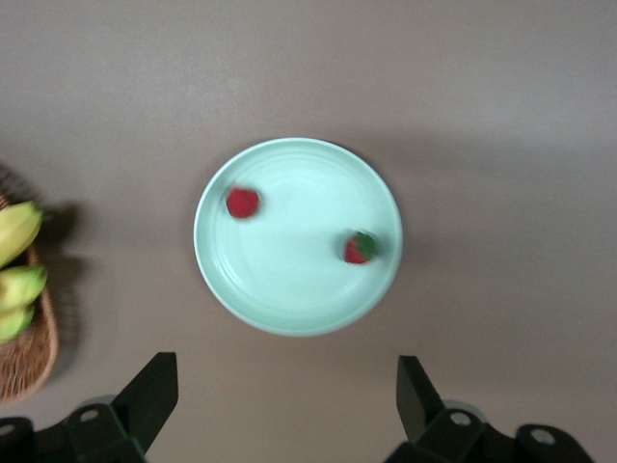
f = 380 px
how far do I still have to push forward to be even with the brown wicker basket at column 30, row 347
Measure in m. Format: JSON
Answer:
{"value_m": 0.238}
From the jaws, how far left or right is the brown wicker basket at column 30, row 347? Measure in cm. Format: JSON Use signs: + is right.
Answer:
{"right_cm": -30.1}
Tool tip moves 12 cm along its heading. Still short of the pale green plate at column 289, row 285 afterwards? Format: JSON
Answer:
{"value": true}
